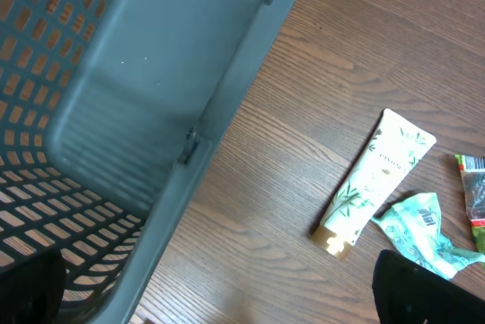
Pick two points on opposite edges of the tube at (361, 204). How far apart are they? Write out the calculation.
True size ≈ 21.2 cm
Edge pixels: (331, 254), (411, 123)
Size in the image = √((411 - 331)² + (254 - 123)²) = 153 px
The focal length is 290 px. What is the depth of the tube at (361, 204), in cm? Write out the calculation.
Distance = focal length × true size / size in the image = 290 × 21.2 / 153 = 40.2 cm
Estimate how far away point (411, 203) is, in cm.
38.6
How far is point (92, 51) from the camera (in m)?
0.456
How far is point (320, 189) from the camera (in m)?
0.419
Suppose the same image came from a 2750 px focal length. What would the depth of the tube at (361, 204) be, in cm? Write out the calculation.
Distance = focal length × true size / size in the image = 2750 × 21.2 / 153 = 381.0 cm
